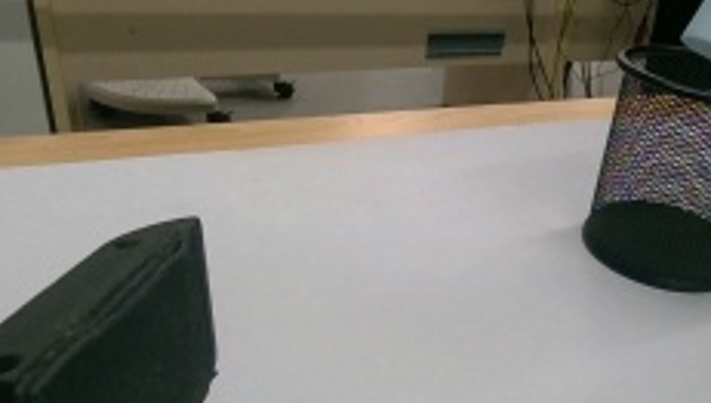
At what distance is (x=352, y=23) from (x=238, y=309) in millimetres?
1287

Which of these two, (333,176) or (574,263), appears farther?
(333,176)

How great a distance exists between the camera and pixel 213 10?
1394mm

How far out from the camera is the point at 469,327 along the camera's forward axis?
0.277 meters

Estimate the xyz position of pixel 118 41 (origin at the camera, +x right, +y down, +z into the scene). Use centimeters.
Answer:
(-45.3, -31.1, 137.0)

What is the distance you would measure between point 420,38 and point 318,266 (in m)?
1.321

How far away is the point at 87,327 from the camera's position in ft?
0.230

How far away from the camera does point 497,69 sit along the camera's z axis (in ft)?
6.002

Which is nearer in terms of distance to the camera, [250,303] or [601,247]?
[250,303]

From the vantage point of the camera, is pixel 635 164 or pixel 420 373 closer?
pixel 420 373

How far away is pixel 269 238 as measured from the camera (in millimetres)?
335

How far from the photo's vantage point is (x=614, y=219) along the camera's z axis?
316mm

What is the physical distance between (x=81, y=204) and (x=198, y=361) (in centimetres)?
28.8

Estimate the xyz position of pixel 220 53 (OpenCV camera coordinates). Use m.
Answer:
(-0.276, -0.308, 1.443)

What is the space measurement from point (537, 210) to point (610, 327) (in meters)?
0.106

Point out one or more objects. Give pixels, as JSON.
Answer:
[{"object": "mesh cup", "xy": [694, 164]}]

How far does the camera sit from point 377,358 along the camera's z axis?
0.846ft

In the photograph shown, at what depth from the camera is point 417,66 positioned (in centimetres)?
159.6
